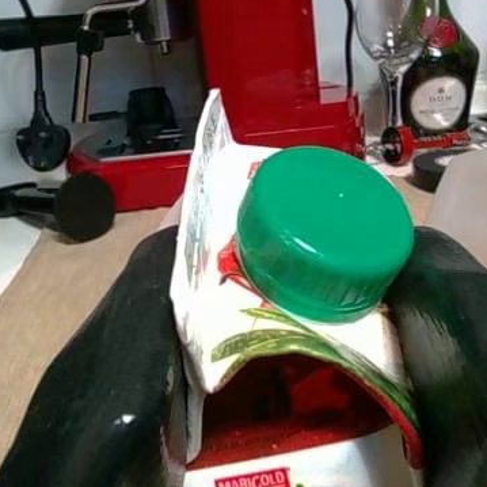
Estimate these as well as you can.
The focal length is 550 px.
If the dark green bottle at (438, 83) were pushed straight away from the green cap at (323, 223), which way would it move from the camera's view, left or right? right
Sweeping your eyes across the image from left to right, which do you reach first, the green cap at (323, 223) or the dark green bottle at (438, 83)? the green cap
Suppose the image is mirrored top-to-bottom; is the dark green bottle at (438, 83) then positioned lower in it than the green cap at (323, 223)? yes
